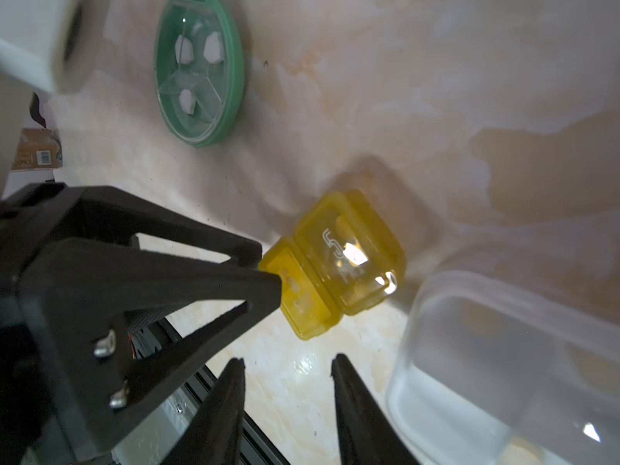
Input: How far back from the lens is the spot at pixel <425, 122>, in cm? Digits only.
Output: 9.8
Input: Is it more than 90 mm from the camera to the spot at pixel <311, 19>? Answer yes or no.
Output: Yes.
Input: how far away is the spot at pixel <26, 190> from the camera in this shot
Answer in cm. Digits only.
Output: 10.0
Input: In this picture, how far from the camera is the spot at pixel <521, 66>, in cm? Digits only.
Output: 8.1
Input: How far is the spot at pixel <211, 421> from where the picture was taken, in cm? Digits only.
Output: 6.5
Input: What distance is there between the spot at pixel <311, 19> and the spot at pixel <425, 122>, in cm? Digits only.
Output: 6.5
